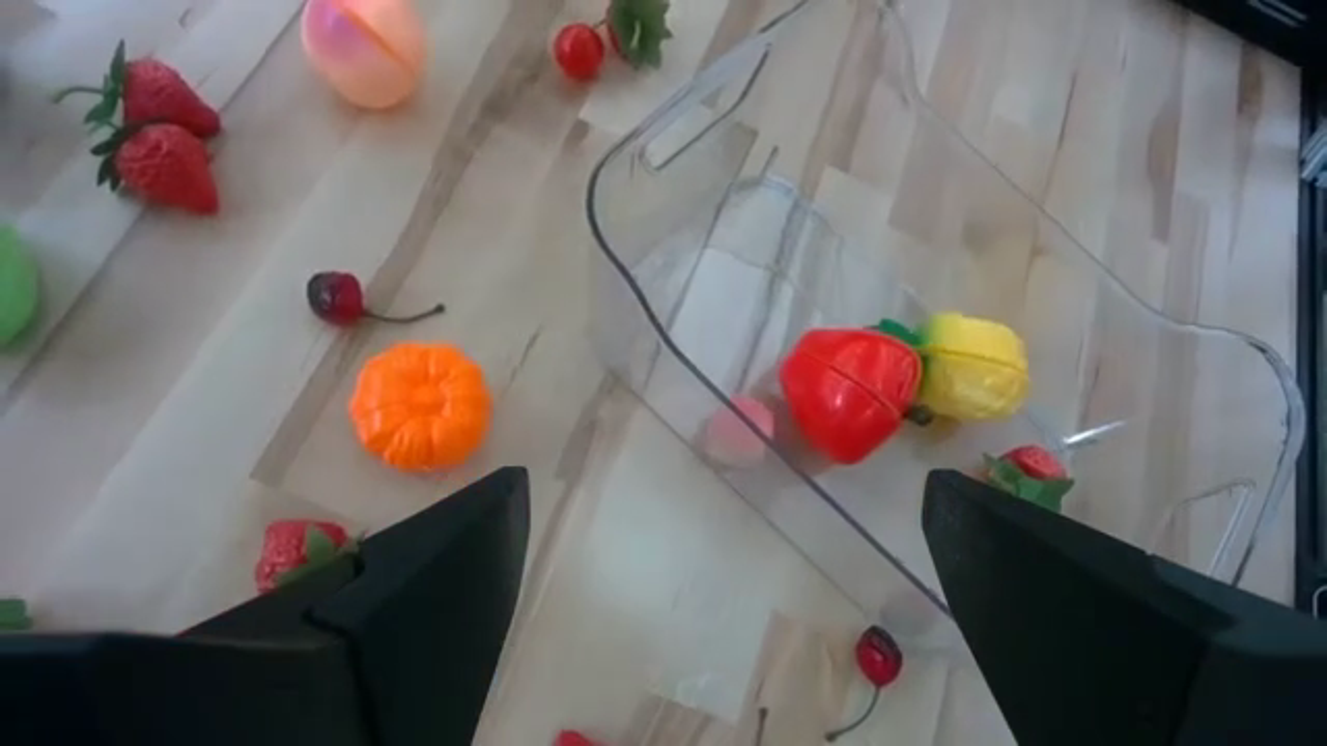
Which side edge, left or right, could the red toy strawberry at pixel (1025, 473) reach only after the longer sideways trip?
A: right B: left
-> B
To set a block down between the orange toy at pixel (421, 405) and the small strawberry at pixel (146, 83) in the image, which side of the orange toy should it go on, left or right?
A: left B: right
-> A
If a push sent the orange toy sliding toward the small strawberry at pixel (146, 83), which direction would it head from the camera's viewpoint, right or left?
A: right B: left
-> B
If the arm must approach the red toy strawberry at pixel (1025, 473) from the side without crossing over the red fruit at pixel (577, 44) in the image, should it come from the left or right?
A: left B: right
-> B
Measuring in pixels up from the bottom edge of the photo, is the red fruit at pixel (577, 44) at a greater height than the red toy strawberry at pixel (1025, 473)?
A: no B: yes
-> B
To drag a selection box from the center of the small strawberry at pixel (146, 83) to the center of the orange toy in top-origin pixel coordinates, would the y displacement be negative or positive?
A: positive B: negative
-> A
